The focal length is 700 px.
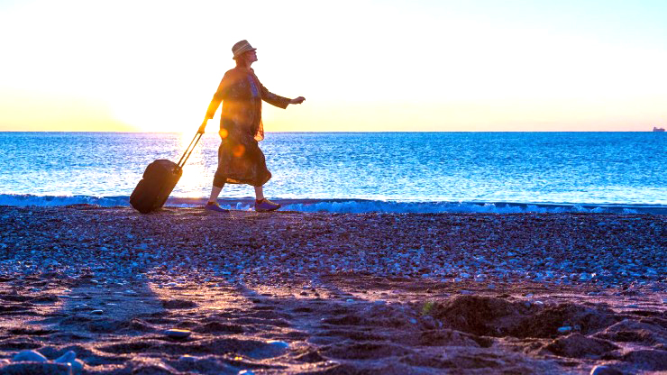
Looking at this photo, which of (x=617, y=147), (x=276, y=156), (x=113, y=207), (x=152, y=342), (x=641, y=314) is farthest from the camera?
(x=617, y=147)

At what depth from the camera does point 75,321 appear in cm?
384

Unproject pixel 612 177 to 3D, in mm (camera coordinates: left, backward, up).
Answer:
(-12290, -30984, 457)

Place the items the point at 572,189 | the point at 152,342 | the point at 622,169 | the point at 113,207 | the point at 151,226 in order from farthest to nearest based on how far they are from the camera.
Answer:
the point at 622,169
the point at 572,189
the point at 113,207
the point at 151,226
the point at 152,342

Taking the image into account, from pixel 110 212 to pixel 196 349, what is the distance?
7.05 meters

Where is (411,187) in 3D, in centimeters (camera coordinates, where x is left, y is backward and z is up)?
(-287, -2591, 2)

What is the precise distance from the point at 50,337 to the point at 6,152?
65768mm

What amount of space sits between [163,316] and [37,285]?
1.88m

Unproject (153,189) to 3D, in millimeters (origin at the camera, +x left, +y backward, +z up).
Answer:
(2421, -9469, -30)

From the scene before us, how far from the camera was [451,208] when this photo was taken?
1288 centimetres

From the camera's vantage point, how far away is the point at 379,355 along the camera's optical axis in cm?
316

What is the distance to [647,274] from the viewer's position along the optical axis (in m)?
6.18

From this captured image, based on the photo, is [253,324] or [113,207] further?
[113,207]

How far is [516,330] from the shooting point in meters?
3.88

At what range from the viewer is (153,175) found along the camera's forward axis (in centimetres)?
940

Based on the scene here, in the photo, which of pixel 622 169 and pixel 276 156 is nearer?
pixel 622 169

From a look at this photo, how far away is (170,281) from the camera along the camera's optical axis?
18.9ft

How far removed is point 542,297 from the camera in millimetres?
4812

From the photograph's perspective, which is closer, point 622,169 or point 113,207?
point 113,207

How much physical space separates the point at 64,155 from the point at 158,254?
52.9 m

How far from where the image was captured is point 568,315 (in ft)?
12.9

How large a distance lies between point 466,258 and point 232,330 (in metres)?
3.82

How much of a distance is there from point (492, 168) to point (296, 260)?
33.7 meters
